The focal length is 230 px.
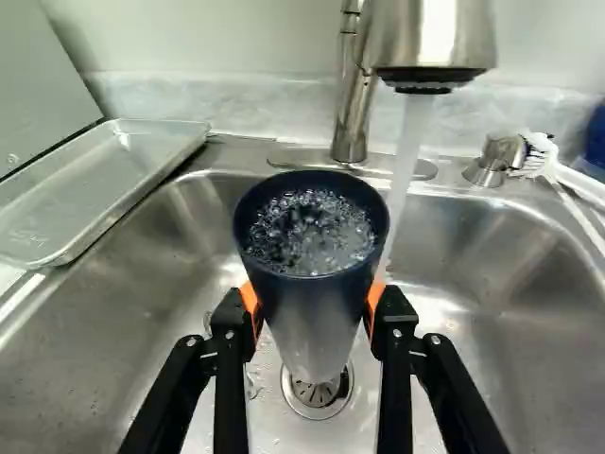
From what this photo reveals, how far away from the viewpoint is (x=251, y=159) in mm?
375

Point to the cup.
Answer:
(312, 302)

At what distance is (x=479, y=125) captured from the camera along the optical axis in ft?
1.133

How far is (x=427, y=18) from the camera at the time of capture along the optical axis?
0.084 meters

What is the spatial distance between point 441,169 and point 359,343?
0.306 metres

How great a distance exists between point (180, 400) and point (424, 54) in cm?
17.6

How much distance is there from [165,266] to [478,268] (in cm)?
48.6

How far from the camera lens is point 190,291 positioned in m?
0.408

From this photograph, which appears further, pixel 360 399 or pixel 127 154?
pixel 127 154

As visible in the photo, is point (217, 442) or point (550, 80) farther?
point (550, 80)

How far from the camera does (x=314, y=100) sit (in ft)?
1.227

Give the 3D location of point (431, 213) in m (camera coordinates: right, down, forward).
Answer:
(0.173, -0.032, 0.325)

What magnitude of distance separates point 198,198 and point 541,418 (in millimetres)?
529

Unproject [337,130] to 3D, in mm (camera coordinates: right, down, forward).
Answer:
(35, -144, 310)

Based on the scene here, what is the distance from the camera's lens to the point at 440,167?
341 millimetres

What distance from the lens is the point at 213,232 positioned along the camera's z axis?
41.8cm

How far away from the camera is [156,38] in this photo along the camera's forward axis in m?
0.375

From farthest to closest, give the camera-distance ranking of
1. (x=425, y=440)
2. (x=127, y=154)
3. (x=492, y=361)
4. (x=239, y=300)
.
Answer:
1. (x=127, y=154)
2. (x=492, y=361)
3. (x=425, y=440)
4. (x=239, y=300)
